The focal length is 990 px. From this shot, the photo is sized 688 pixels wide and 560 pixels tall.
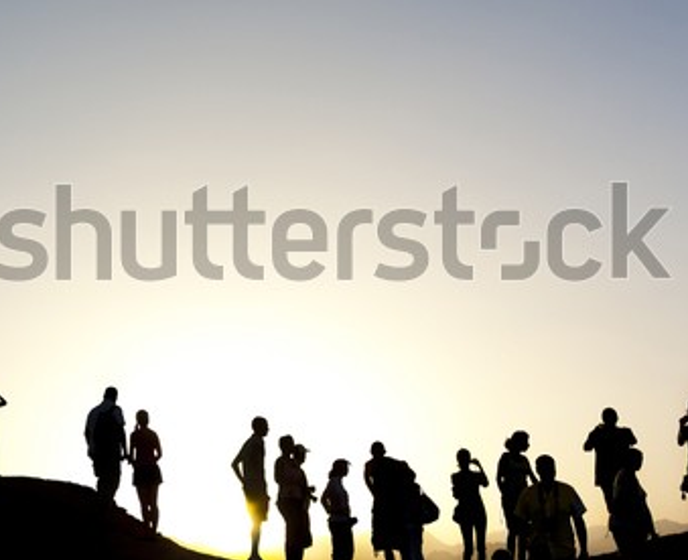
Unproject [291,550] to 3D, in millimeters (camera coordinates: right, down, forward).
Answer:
(-995, 5112, 18728)

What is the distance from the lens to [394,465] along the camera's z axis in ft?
57.2

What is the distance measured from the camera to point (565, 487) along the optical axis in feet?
49.3

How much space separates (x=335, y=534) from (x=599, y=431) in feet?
18.1

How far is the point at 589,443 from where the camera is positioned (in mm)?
15991

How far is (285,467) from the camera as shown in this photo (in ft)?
60.3

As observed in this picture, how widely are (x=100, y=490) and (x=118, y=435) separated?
4.17ft

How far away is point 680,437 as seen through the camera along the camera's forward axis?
16386 mm

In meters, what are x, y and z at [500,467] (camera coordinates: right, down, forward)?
(2.79, 3.36, 17.76)

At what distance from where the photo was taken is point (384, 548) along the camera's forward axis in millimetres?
17663

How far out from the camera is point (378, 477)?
17439mm

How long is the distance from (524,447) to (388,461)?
2.41m

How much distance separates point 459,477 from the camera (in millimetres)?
18056

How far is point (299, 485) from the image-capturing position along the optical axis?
18429mm

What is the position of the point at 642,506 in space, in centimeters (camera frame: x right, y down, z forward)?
(453, 345, 1518)
